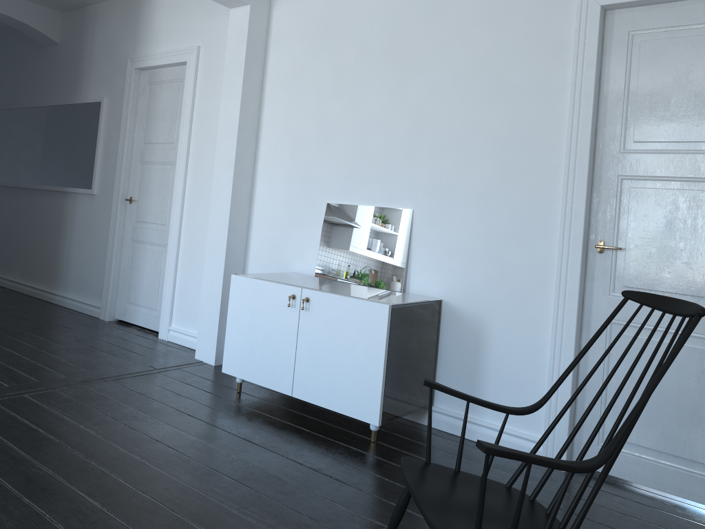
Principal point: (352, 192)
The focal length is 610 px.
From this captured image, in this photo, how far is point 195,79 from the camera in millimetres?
5099

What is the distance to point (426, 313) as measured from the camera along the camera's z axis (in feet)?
32.8

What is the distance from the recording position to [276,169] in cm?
444

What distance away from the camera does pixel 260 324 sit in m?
3.62

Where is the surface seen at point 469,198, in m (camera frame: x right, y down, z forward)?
(0.67, 0.03, 3.48)

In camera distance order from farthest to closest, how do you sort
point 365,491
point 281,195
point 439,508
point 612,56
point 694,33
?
point 281,195 > point 612,56 > point 694,33 > point 365,491 > point 439,508

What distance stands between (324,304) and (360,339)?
11.8 inches

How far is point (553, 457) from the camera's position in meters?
3.04

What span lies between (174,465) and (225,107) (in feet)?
8.65

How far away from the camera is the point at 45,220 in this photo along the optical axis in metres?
6.49

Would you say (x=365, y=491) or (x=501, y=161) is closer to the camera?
(x=365, y=491)

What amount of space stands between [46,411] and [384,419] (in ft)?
21.8

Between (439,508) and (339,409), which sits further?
(339,409)

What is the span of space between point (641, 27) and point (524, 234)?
1.20 m

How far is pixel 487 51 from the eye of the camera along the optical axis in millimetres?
3491

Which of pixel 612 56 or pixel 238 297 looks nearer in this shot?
pixel 612 56

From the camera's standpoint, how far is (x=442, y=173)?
360 centimetres

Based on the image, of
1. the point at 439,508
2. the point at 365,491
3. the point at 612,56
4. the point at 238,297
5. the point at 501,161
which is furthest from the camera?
the point at 238,297

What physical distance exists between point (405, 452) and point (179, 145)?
3.19m

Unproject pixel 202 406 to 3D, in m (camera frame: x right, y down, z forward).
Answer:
(-0.86, 1.23, 3.48)

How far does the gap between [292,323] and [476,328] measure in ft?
3.41

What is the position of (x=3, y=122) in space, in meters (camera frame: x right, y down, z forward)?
(-4.20, -0.83, 7.28)

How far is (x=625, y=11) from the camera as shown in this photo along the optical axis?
10.2ft
